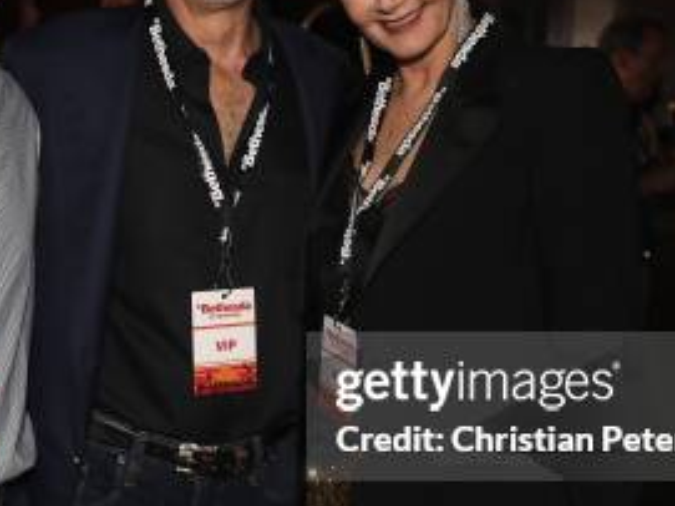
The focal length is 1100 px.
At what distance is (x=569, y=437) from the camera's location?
5.20 feet

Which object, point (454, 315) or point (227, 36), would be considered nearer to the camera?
point (454, 315)

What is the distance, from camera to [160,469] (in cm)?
184

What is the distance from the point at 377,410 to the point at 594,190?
44 cm

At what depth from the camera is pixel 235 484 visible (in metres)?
1.89

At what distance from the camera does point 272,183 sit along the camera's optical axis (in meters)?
1.94

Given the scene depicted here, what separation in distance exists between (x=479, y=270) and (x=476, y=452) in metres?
0.27

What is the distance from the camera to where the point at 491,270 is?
157 cm

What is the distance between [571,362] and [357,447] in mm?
339

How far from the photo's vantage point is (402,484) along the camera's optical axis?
5.36 ft

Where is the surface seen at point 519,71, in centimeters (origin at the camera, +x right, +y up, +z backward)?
(24, 25, -156)

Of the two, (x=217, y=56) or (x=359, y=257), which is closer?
(x=359, y=257)

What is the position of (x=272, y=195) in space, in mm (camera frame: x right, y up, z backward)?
(-114, 100, -1939)

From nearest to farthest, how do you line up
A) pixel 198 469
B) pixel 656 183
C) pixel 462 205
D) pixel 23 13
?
pixel 462 205, pixel 198 469, pixel 23 13, pixel 656 183

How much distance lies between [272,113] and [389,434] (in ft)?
2.16

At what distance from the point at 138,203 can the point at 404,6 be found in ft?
1.83

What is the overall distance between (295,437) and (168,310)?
35cm

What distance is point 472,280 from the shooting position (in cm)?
157

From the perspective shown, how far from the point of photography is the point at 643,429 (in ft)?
5.71

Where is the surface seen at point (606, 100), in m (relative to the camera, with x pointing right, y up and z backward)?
(0.35, 0.20, -1.53)

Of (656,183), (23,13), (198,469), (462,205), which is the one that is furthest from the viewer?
(656,183)

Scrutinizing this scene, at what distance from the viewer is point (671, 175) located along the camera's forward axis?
4923 millimetres

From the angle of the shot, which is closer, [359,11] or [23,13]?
[359,11]
